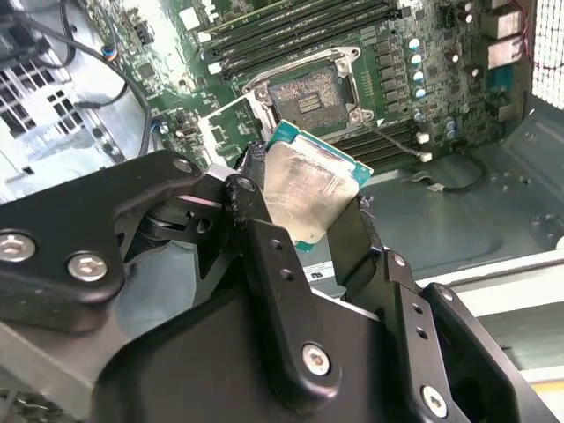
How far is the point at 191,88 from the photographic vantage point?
0.302 metres

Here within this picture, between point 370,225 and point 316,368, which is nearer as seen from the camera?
point 316,368

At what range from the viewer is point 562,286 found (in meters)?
0.220

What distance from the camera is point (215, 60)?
27.9 centimetres

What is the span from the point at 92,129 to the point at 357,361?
0.343 metres

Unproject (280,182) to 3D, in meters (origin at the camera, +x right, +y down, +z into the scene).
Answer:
(0.000, -0.011, 0.145)

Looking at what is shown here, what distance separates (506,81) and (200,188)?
29.0 centimetres

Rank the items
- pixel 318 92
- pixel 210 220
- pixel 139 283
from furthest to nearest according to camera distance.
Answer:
pixel 139 283 → pixel 318 92 → pixel 210 220

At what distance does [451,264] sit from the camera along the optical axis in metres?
0.235

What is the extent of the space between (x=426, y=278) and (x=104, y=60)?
0.963ft

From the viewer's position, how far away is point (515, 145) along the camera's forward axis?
0.262 metres

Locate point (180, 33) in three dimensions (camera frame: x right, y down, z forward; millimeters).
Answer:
(-80, -141, 276)

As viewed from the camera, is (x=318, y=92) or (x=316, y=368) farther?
(x=318, y=92)

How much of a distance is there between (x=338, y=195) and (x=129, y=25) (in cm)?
23.7

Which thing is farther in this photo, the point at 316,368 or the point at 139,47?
the point at 139,47

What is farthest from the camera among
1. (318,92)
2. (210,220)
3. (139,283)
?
(139,283)

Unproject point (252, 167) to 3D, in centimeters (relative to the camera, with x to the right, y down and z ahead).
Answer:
(-1.0, -1.6, 12.9)

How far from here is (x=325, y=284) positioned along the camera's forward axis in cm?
26.2

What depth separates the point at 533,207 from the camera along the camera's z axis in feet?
0.795

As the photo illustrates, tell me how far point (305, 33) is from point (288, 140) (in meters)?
0.174

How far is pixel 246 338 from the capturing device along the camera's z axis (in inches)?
2.65

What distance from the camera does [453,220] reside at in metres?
0.271

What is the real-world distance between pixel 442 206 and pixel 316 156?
0.629ft
